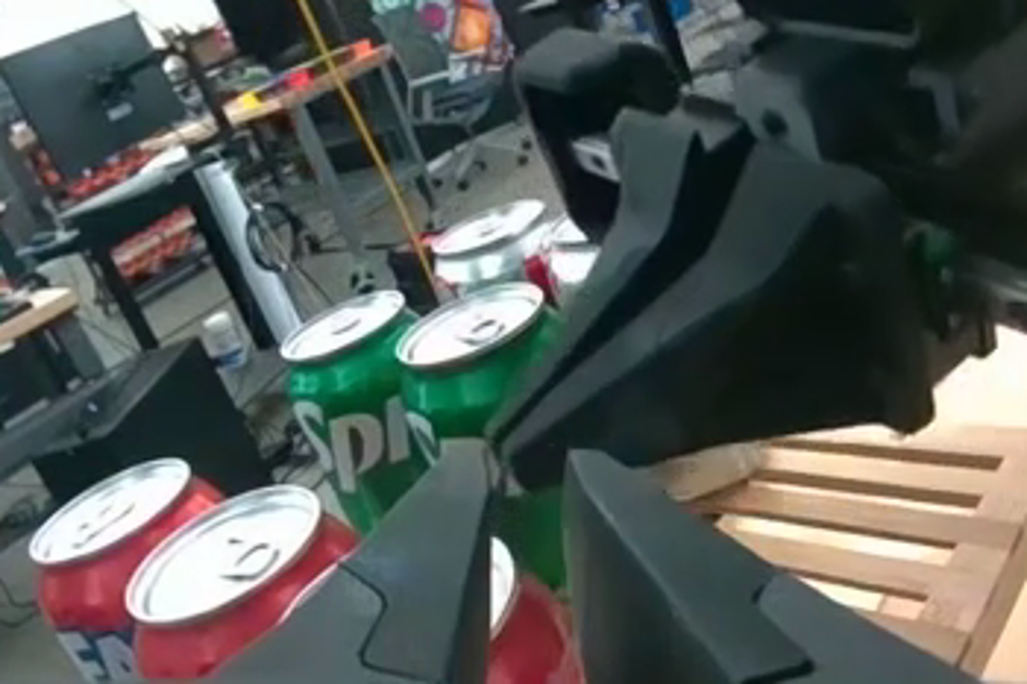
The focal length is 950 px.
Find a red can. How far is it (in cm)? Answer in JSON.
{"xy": [89, 550], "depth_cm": 27.8}
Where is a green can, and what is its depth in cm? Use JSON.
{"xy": [335, 353], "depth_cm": 35.8}
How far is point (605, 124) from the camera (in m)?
0.251
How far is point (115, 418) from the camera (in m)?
2.341
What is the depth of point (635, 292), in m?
0.190
